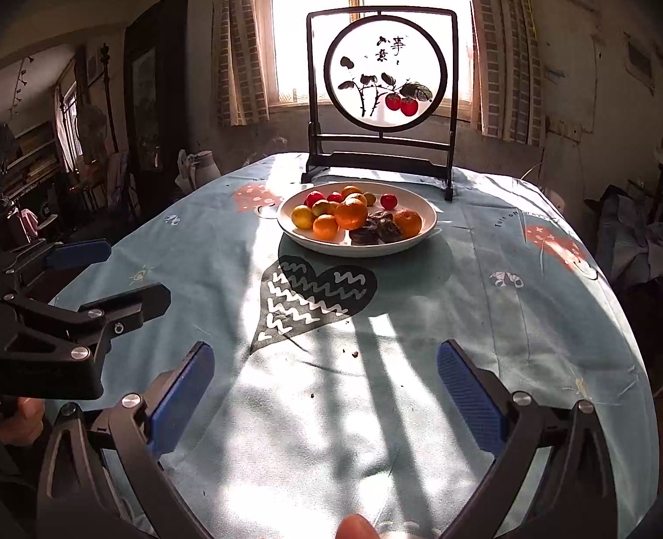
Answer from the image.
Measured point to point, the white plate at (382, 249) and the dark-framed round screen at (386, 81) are 17.2 in apart.
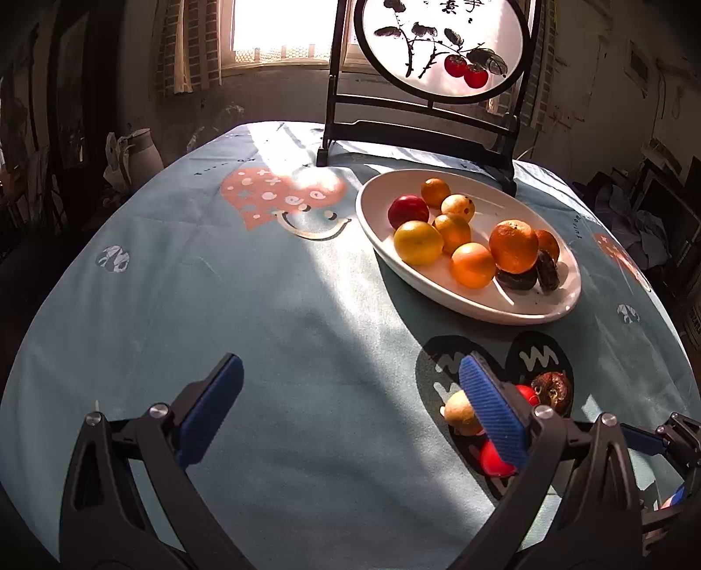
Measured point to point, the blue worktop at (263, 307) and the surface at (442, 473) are 6.4 in apart.
